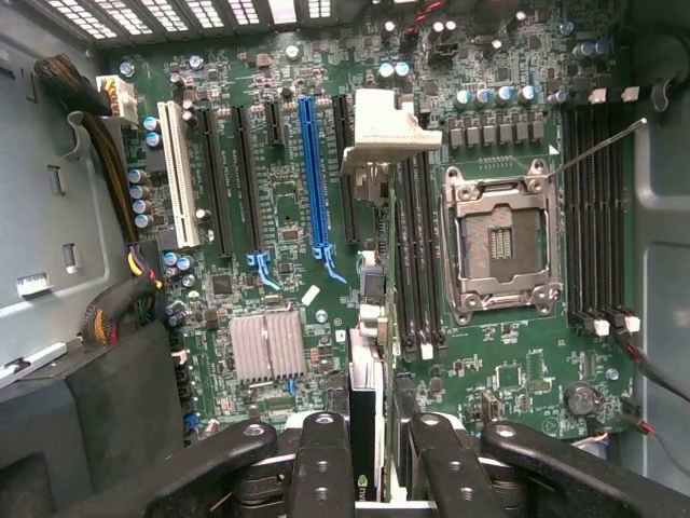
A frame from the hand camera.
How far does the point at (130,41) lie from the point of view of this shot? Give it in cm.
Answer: Approx. 24.7 centimetres
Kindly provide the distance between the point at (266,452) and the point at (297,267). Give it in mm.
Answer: Approx. 182 millimetres
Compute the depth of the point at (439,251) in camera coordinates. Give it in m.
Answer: Approx. 0.275 metres
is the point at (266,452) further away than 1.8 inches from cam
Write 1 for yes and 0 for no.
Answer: 1
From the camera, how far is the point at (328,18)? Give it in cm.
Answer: Approx. 24.6 centimetres
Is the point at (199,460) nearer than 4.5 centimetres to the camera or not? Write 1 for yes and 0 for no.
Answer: 0
